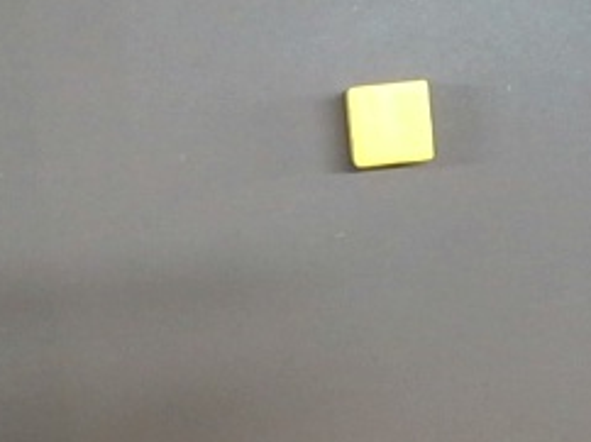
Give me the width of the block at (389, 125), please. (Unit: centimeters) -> Roughly 5.2 cm.
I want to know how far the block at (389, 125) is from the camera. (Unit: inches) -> It's about 23.6 in away.
